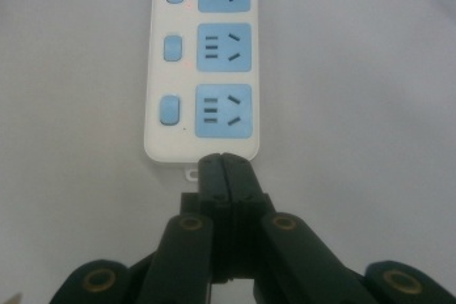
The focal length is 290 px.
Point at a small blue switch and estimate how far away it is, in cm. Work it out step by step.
Pixel: (171, 101)
Endpoints: (169, 96), (169, 125)
Span in pixels = 125 - 96 = 29 px
Real span ~ 1.8 cm
Distance = focal length * real span / span in pixels = 290 * 1.8 / 29 = 18.0 cm
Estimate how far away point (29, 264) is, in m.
0.194
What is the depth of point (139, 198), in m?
0.197
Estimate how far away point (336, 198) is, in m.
0.190
